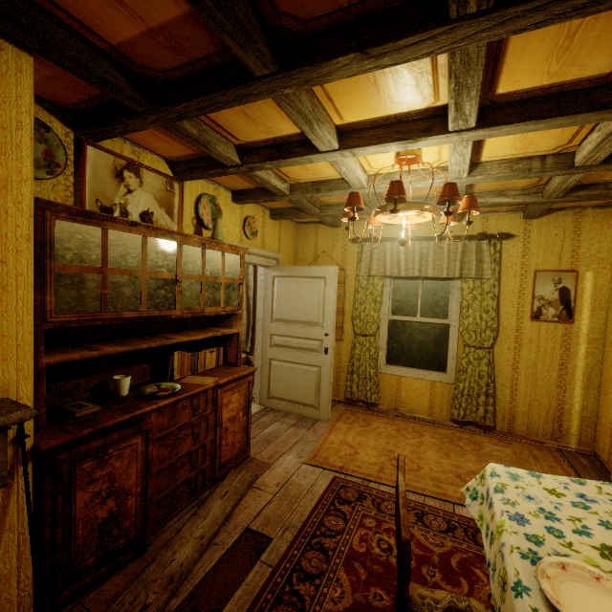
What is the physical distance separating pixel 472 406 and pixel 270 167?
3.86 metres

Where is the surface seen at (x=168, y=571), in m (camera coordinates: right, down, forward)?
(-0.84, 1.62, 1.87)

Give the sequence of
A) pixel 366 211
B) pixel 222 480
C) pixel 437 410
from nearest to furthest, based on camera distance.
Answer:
pixel 222 480, pixel 366 211, pixel 437 410

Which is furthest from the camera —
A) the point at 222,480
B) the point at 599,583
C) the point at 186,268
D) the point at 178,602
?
the point at 222,480

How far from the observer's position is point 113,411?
1.97 m

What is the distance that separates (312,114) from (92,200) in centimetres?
169

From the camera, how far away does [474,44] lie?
3.98ft

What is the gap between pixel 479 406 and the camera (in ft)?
13.2

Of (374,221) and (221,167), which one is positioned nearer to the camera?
(221,167)

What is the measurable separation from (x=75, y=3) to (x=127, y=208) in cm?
139

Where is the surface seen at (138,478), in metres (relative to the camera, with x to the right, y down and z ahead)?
(-1.08, 1.11, 1.97)

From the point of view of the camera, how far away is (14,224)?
1.42 m

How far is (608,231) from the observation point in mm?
3520

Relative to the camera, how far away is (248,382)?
124 inches

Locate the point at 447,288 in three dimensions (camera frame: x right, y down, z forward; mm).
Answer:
(1997, -250, 4332)

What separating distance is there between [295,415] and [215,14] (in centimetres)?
418

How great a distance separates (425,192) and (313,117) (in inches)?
79.7

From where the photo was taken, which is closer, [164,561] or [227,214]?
[164,561]

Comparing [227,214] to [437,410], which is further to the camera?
[437,410]

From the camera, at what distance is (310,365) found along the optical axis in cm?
424

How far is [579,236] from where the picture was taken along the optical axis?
11.9ft

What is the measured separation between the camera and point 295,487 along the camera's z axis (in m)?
2.79

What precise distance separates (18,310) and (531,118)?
9.31 feet
